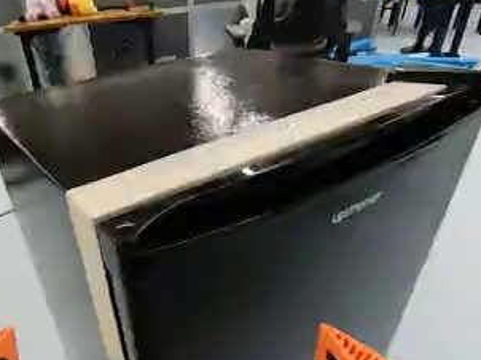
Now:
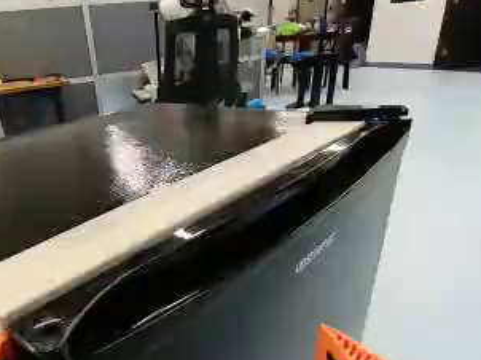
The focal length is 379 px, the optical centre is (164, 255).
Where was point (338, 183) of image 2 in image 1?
[398, 145]
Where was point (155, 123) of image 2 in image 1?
[240, 72]
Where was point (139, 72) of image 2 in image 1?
[236, 4]
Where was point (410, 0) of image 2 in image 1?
out of view
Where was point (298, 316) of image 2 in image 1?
[337, 260]
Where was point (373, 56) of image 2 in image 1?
out of view
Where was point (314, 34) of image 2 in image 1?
out of view
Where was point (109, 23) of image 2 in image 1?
out of view
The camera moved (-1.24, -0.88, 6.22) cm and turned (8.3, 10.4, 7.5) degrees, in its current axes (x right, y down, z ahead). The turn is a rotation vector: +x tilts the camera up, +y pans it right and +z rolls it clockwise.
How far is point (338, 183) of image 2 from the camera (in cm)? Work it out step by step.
Same point in image 1: (398, 145)
Lens distortion: small
Corrected for the turn = (398, 145) rotated by (-8.3, -10.4, -7.5) degrees = (295, 187)
Shift in x = 295 − 338 = -43 px
Pixels from centre = 295 − 164 = 131 px
Depth = (focal length × move right − pixels from centre × move ahead) / shift = (379 × (-1.24) − 131 × 6.22) / (-43) = (-469.96 − 814.82) / (-43) = -1284.78 / (-43) = 29.9 cm
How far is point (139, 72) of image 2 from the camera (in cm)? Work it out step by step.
Same point in image 1: (236, 4)
Lens distortion: small
Corrected for the turn = (236, 4) rotated by (-8.3, -10.4, -7.5) degrees = (137, 76)
Shift in y = 76 − 72 = 4 px, too small to triangulate
Depth ≈ 315.7 cm
